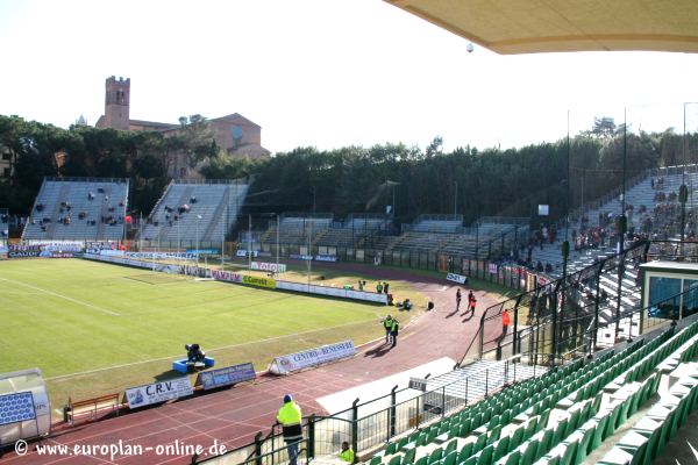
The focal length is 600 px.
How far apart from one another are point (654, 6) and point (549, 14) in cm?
134

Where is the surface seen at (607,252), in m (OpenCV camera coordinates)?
(12.38, 0.97, 28.80)

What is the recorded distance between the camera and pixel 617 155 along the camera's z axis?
26.7 metres

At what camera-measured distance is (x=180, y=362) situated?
22.5 meters

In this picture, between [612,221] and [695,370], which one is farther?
[612,221]

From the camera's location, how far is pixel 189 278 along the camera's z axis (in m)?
49.7

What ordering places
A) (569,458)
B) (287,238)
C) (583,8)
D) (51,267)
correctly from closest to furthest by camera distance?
(569,458), (583,8), (51,267), (287,238)

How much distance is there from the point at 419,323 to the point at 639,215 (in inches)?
485

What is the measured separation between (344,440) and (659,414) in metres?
8.53

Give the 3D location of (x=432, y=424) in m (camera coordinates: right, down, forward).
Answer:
(1.91, 4.42, 13.84)

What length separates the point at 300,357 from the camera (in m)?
23.4

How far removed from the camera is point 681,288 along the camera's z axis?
17.1 m

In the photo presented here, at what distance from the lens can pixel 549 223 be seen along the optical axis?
54812 millimetres

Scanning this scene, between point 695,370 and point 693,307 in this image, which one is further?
point 693,307

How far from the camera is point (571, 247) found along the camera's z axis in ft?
113

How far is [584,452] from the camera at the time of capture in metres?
6.38

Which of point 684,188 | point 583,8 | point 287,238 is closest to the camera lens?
point 583,8

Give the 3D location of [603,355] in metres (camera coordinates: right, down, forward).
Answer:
(6.44, 3.11, 15.26)

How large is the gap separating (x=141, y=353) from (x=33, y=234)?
62772mm

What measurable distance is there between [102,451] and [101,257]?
2054 inches

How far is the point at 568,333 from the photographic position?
2131cm

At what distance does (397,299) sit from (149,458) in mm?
25848

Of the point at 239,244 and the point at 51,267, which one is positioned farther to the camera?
the point at 239,244
